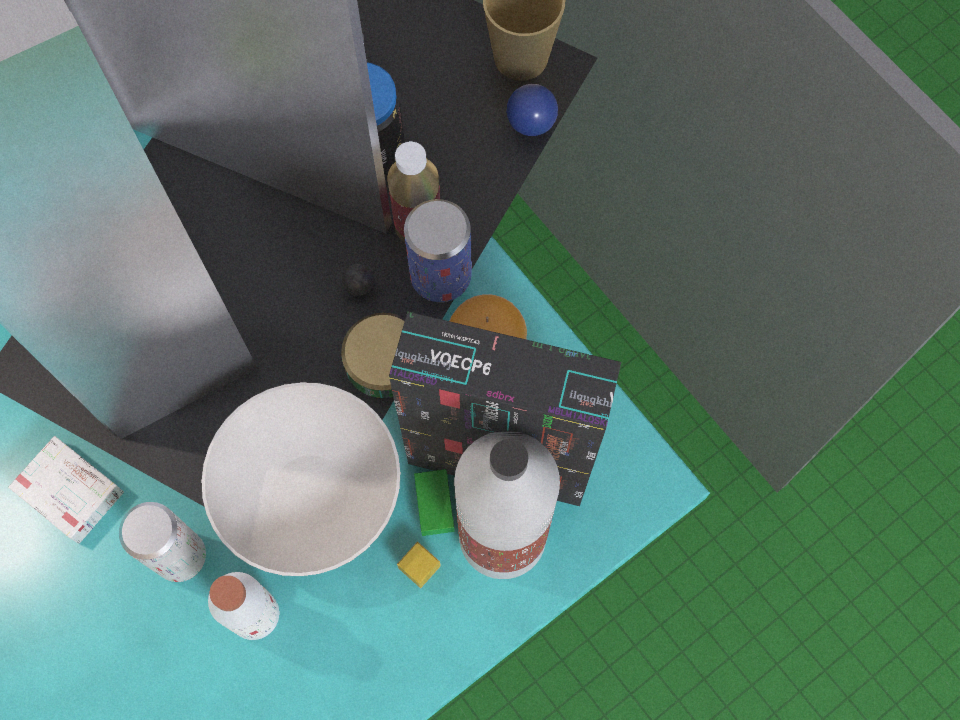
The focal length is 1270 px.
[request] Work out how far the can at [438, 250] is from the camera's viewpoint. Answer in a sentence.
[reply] I'd say 124 centimetres.
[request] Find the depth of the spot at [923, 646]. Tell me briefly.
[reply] Approximately 207 centimetres.
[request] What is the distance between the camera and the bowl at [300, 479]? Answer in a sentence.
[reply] It's roughly 129 centimetres from the lens.
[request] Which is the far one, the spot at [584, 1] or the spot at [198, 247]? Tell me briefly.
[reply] the spot at [584, 1]
